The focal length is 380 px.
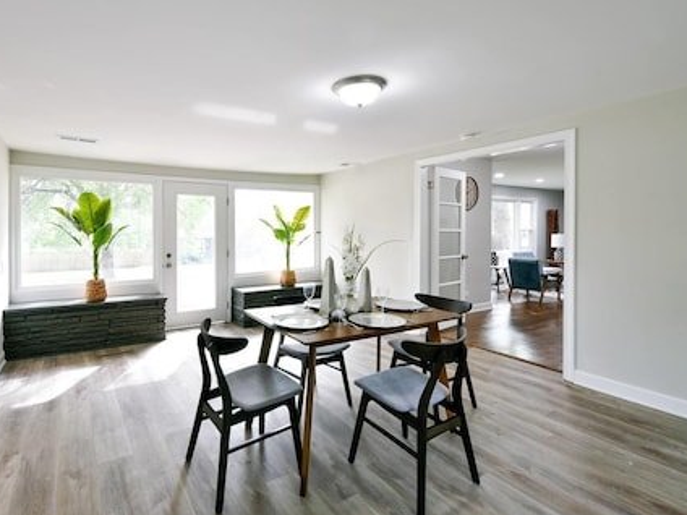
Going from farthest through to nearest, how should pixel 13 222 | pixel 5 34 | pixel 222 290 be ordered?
1. pixel 222 290
2. pixel 13 222
3. pixel 5 34

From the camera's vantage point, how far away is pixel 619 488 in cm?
224

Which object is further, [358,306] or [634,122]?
[634,122]

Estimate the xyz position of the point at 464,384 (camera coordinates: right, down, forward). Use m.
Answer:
(1.00, 1.11, 3.56)

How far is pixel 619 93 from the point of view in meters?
3.12

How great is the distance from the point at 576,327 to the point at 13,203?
5852 mm

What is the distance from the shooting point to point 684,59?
2560mm

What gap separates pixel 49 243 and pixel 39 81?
8.51ft

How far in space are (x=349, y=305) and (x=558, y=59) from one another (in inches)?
75.7

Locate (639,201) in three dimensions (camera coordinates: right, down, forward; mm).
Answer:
(2203, -431, 3298)

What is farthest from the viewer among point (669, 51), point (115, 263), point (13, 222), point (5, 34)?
point (115, 263)

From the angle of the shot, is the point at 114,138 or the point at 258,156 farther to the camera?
the point at 258,156

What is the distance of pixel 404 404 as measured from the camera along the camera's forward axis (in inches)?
81.3

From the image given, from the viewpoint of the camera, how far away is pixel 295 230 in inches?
232

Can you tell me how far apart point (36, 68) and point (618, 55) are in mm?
3435

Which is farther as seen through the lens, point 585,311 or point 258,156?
point 258,156

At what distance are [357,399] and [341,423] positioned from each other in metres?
0.41

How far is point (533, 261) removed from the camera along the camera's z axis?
717 centimetres

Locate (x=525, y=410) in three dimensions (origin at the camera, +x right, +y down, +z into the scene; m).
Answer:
(1.30, 1.13, 3.08)

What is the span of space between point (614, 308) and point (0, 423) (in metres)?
4.71

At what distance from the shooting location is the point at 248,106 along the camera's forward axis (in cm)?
291

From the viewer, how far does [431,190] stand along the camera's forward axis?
196 inches

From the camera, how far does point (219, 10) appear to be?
1667 millimetres
